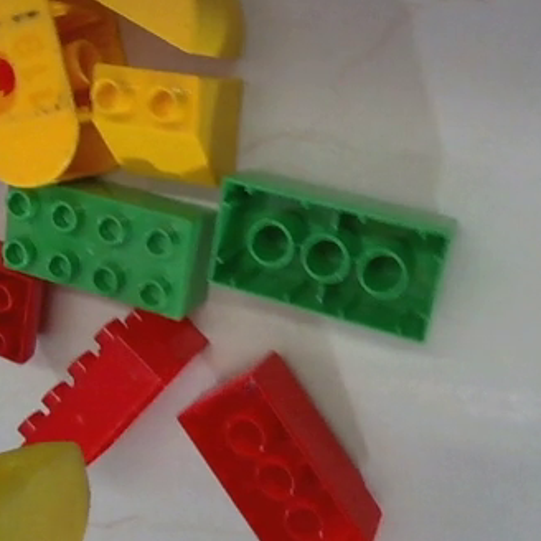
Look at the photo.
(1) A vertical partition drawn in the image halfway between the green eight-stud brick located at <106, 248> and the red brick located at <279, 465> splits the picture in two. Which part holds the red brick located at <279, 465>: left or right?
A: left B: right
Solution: B: right
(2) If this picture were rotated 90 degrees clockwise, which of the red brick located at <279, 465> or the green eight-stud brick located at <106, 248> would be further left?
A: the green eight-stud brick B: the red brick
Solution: B: the red brick
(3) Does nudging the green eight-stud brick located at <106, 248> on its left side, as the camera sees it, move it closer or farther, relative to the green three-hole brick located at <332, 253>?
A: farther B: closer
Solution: B: closer
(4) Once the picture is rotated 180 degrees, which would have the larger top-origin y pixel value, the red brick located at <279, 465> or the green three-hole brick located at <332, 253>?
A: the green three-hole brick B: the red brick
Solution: A: the green three-hole brick
